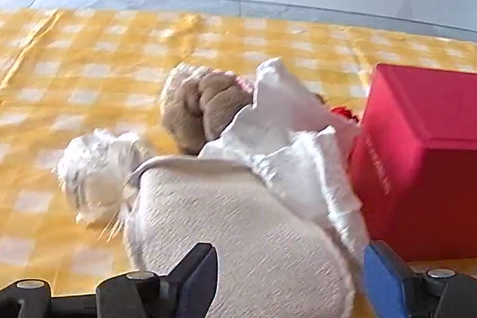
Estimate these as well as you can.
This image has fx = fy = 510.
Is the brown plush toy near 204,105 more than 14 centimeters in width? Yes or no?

No.

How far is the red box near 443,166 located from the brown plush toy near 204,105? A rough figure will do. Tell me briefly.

Looks like 17 centimeters.

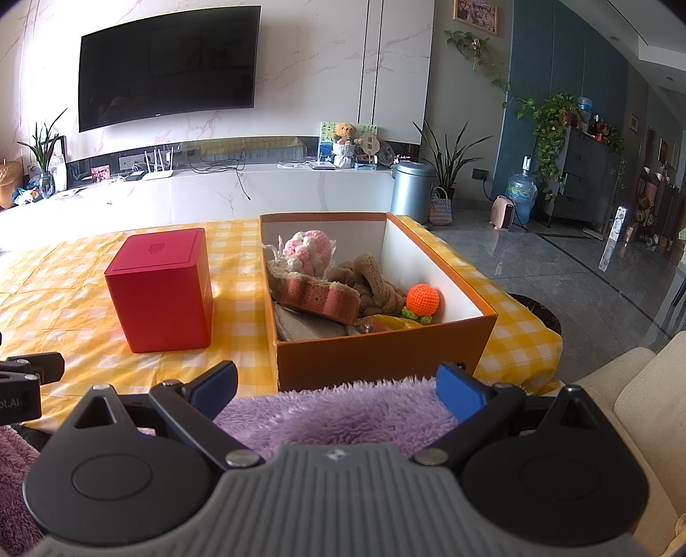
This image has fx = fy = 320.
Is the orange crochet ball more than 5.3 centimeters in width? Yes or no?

No.

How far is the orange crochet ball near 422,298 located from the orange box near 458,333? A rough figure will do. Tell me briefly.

Looks like 10 centimeters.

